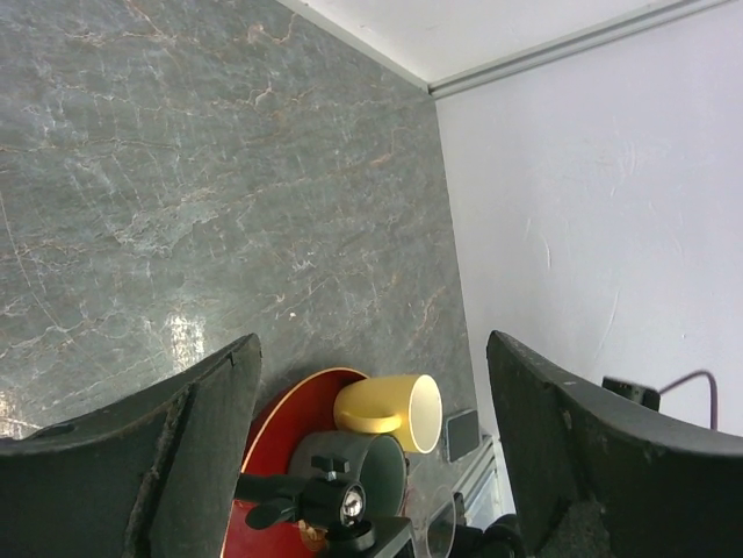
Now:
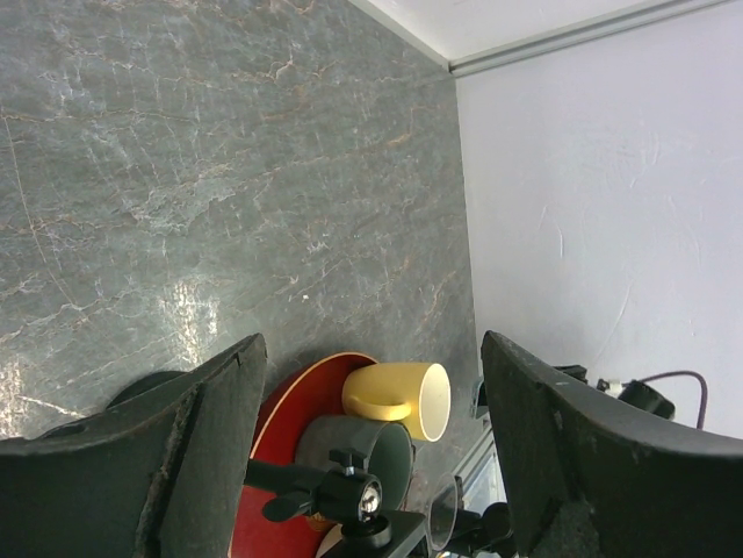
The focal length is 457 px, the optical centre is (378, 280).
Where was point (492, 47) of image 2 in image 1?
[469, 68]
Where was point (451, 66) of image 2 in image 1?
[430, 88]
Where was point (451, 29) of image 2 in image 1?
[427, 53]
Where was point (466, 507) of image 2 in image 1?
[468, 524]
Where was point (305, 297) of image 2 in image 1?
[292, 314]
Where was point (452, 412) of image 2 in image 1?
[449, 431]
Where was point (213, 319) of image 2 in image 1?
[199, 338]
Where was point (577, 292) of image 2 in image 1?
[567, 301]
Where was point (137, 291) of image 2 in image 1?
[122, 312]
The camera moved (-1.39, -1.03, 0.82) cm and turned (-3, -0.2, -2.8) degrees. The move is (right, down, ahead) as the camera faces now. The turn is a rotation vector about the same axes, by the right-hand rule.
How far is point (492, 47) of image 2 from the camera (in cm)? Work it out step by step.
In image 1: (469, 68)
Lens distortion: small
With the camera's turn undone = (469, 68) rotated by (3, 0.2, 2.8) degrees = (484, 43)
Shift in x = 484 - 492 = -8 px, too small to triangulate
Estimated depth ≈ 83.0 cm
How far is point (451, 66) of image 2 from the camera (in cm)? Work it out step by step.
In image 1: (430, 88)
Lens distortion: small
With the camera's turn undone = (430, 88) rotated by (3, 0.2, 2.8) degrees = (443, 62)
Shift in x = 443 - 451 = -8 px, too small to triangulate
Estimated depth ≈ 87.7 cm
